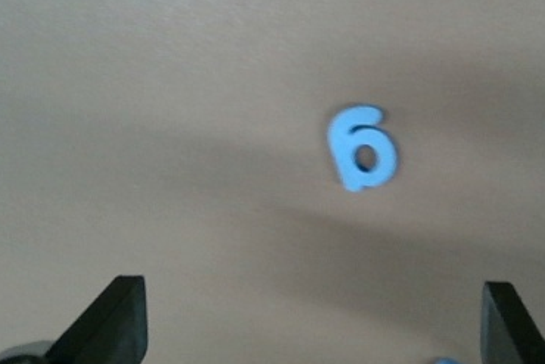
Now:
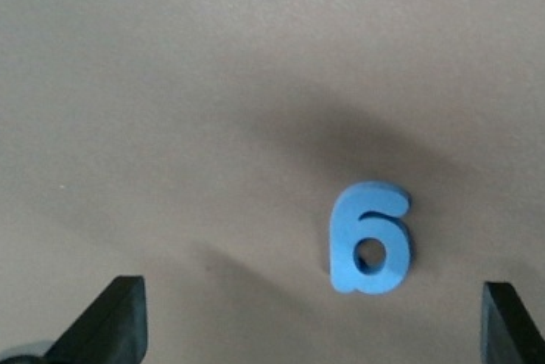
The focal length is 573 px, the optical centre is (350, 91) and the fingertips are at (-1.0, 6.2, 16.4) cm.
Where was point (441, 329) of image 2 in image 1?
[435, 207]
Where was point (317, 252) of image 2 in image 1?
[322, 164]
